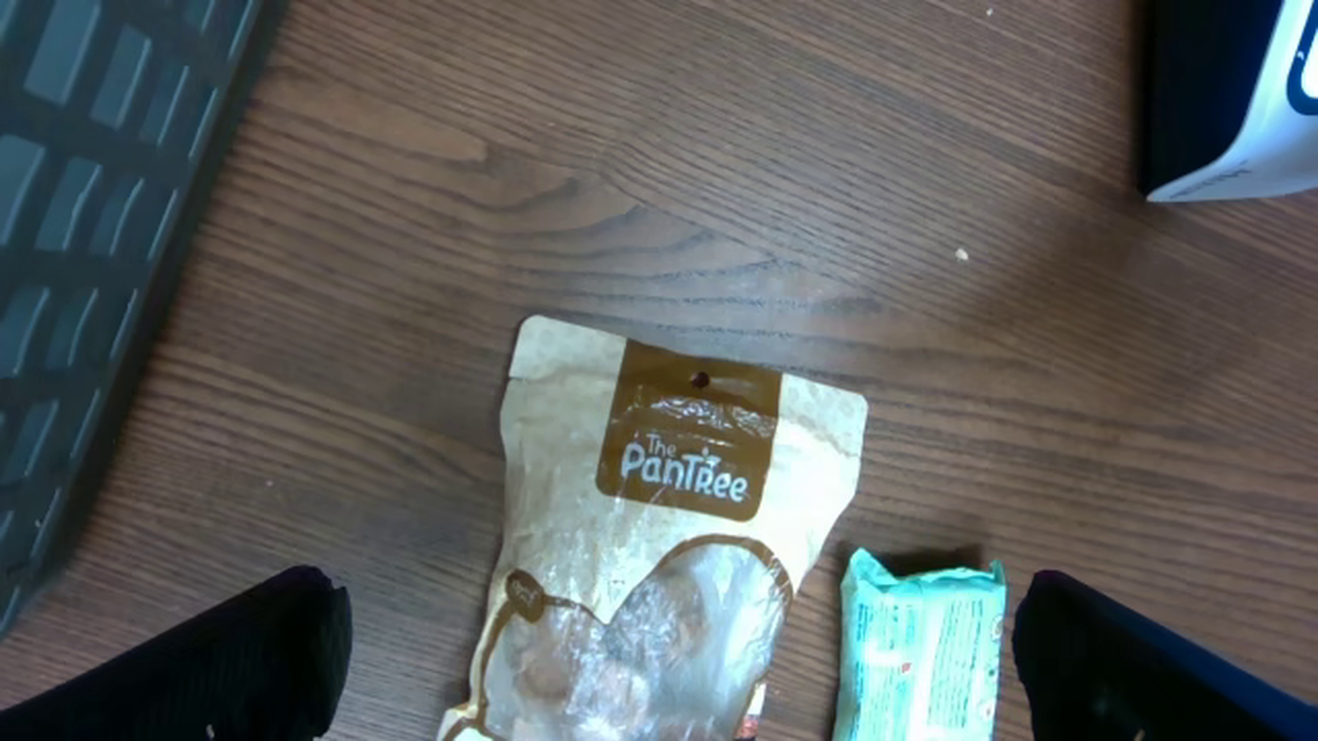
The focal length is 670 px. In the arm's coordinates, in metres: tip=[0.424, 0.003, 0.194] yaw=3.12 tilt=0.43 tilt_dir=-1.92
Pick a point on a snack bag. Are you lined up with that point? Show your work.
Snack bag: pixel (684, 455)
Where the gripper would land: (596, 435)
Error right in the image ≈ 0.035 m
Error up in the image ≈ -0.008 m
Image right, in the arm's axes = (cos(yaw), sin(yaw)) = (cos(3.12), sin(3.12)) = (-1.000, 0.022)
Image up, in the arm's axes = (-sin(yaw), cos(yaw)) = (-0.022, -1.000)
Move = error right · image right + error up · image up = 0.035 · (-1.000, 0.022) + (-0.008) · (-0.022, -1.000) = (-0.035, 0.009) m
New position = tip + move = (0.424, 0.003) + (-0.035, 0.009) = (0.389, 0.012) m
Distance to move = √((-0.035)² + 0.009²) = 0.036 m
Lined up (within 0.02 m)? 0.036 ≥ 0.02, so no
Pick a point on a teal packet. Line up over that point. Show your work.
Teal packet: pixel (921, 620)
Where the gripper would land: (596, 435)
Error right in the image ≈ 0.140 m
Error up in the image ≈ -0.083 m
Image right, in the arm's axes = (cos(yaw), sin(yaw)) = (cos(3.12), sin(3.12)) = (-1.000, 0.022)
Image up, in the arm's axes = (-sin(yaw), cos(yaw)) = (-0.022, -1.000)
Move = error right · image right + error up · image up = 0.140 · (-1.000, 0.022) + (-0.083) · (-0.022, -1.000) = (-0.138, 0.086) m
New position = tip + move = (0.424, 0.003) + (-0.138, 0.086) = (0.286, 0.089) m
Distance to move = √((-0.138)² + 0.086²) = 0.163 m
Already lined up (within 0.02 m)? 0.163 ≥ 0.02, so no
